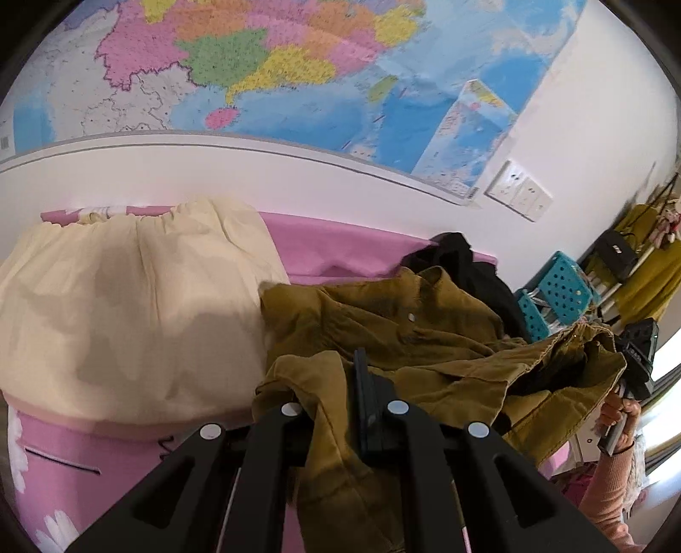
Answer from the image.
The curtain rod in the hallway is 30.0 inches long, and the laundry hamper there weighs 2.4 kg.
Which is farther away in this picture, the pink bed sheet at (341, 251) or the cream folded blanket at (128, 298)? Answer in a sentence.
In this photo, of the pink bed sheet at (341, 251) and the cream folded blanket at (128, 298), the more distant one is the pink bed sheet.
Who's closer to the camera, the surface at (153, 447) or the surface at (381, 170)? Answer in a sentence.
In this photo, of the surface at (153, 447) and the surface at (381, 170), the one closer to the camera is the surface at (153, 447).
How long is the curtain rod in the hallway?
30.0 inches
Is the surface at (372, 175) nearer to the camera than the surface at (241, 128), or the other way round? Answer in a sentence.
In the comparison between the surface at (241, 128) and the surface at (372, 175), the closer to the camera is the surface at (241, 128).
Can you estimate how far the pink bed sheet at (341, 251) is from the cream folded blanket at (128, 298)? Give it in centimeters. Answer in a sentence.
As the crow flies, the cream folded blanket at (128, 298) to the pink bed sheet at (341, 251) is 32 centimetres.
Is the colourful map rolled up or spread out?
Spread out on the wall
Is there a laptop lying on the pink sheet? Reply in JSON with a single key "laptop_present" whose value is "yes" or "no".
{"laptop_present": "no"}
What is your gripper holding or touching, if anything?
Your gripper is touching an olive-brown garment.
